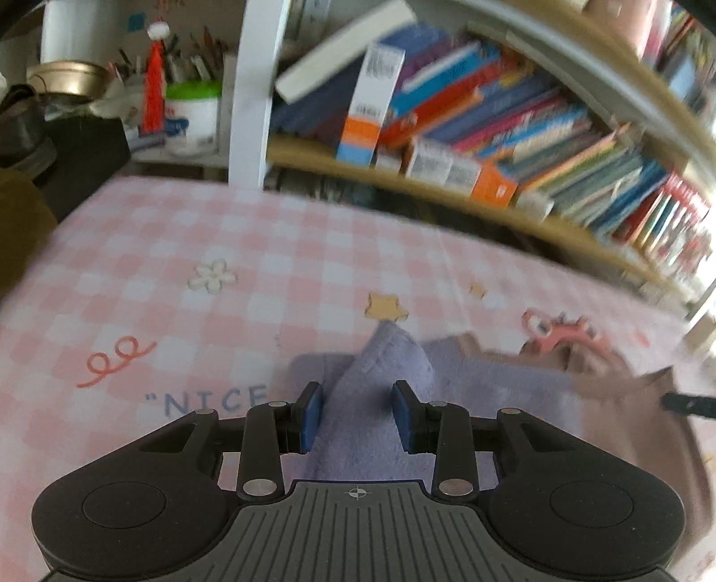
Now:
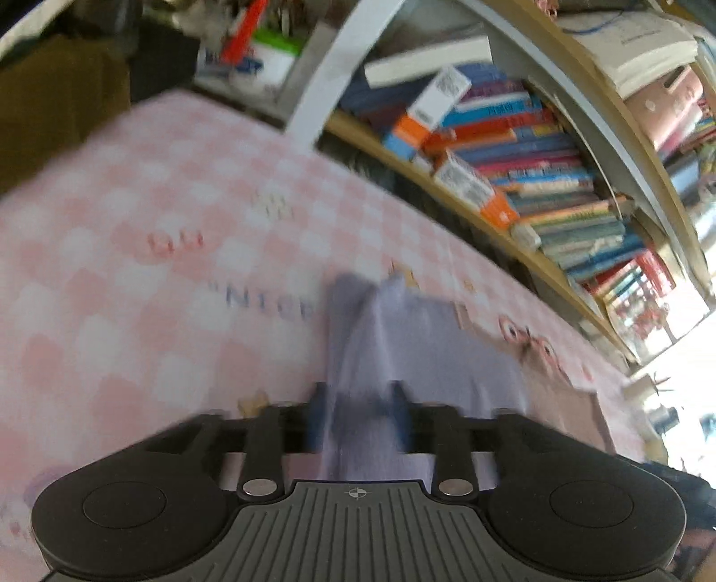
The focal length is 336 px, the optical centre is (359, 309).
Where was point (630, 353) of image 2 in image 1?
[684, 293]
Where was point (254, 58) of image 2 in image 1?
[177, 117]
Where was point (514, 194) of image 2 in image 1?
[506, 162]
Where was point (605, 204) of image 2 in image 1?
[610, 139]
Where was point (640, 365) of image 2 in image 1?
[698, 304]
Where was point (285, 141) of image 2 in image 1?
[229, 192]
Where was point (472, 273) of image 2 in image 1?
[479, 271]
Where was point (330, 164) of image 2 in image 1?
[282, 201]
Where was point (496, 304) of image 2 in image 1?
[516, 299]
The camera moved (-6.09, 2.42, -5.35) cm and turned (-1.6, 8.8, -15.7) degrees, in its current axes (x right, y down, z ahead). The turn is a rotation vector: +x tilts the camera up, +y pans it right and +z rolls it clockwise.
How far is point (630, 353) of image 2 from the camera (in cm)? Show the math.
In image 1: (684, 293)
Lens distortion: too large to triangulate
Depth by eye: about 61.9 cm
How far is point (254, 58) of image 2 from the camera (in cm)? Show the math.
In image 1: (177, 117)
Lens distortion: too large to triangulate
Depth by eye: about 34.0 cm
